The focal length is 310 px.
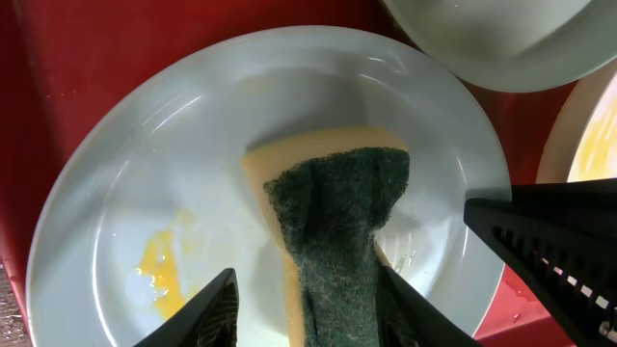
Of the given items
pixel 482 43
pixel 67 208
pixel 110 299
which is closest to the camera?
pixel 67 208

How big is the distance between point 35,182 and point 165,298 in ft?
0.201

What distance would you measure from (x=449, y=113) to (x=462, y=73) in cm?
1.6

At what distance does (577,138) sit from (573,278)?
7.1 cm

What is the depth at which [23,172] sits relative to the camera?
0.093 metres

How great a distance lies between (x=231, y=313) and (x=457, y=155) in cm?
11.5

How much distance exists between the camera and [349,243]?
10.2cm

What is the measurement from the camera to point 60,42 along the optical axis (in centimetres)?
9.4

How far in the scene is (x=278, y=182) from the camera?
0.093m

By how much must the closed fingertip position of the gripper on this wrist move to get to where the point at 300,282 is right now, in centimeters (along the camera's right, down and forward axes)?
(-0.2, 0.7, 2.2)

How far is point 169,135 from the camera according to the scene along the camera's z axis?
0.351 ft

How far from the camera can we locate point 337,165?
9.5 centimetres

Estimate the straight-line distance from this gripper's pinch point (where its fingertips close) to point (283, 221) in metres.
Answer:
0.020

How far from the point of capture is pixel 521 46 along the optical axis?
14.4cm

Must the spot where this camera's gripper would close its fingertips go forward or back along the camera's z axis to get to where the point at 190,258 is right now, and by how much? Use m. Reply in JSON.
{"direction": "forward", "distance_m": 0.028}

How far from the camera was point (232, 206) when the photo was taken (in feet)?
0.405

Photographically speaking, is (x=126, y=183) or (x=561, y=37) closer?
(x=126, y=183)

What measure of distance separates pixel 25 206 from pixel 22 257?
16mm

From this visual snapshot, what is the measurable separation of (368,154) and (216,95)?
2.18 inches

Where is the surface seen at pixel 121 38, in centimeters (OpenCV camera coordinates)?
(-6.0, -4.3, 9.8)

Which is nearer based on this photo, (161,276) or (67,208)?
(67,208)

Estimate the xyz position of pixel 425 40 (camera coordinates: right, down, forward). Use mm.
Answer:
(45, -52, 122)

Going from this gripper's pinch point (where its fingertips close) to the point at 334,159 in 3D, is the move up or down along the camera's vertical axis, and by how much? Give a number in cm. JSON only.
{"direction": "up", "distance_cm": 3.8}

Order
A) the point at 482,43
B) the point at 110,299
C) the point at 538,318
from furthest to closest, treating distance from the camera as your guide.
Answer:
the point at 538,318
the point at 482,43
the point at 110,299

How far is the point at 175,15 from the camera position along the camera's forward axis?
0.333 ft

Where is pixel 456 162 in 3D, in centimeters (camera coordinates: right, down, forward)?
(6.8, -0.5, 14.5)
